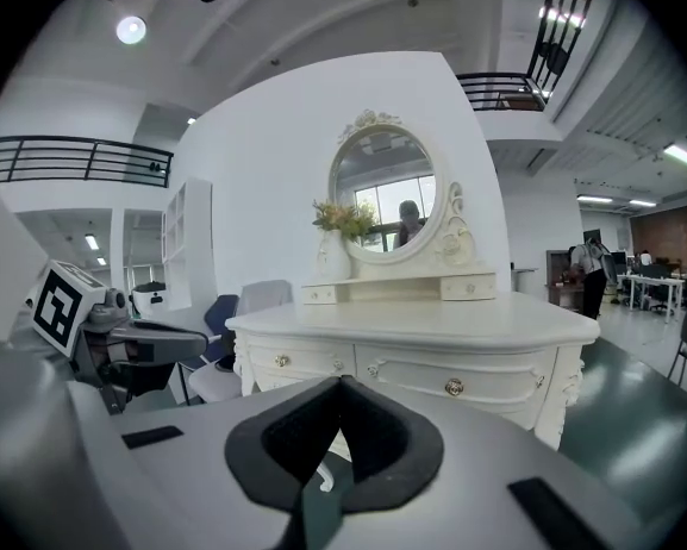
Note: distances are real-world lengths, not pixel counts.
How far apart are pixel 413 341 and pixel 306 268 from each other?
0.717 meters

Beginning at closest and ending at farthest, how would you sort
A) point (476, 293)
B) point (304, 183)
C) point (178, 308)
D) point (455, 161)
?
point (476, 293)
point (455, 161)
point (304, 183)
point (178, 308)

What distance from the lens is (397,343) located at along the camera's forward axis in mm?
291

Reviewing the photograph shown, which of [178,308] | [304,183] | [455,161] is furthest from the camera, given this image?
[178,308]

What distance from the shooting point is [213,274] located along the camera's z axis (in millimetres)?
1364

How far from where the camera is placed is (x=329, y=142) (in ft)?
2.687

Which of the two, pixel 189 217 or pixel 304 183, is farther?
pixel 189 217

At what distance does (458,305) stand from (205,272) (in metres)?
1.727

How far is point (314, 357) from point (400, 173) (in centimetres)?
72.8

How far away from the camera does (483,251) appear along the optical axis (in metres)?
0.541

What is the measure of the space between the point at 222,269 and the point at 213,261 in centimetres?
17.0

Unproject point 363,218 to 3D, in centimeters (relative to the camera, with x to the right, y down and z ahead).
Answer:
(8.5, -24.0, 74.9)

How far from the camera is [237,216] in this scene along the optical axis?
118.2 cm

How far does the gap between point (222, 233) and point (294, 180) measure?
822 mm

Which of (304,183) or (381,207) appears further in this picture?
(304,183)

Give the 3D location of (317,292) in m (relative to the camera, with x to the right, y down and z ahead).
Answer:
(-0.104, 0.068, 0.709)

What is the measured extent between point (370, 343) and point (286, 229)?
83.1cm

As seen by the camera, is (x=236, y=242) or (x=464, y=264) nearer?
(x=464, y=264)

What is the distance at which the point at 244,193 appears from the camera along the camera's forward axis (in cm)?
114.1

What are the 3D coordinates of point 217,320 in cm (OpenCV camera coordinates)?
(-95.1, 33.2, 116.5)

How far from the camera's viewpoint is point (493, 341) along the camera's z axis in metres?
0.213

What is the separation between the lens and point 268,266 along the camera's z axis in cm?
104.2

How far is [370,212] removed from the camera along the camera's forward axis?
73.8cm
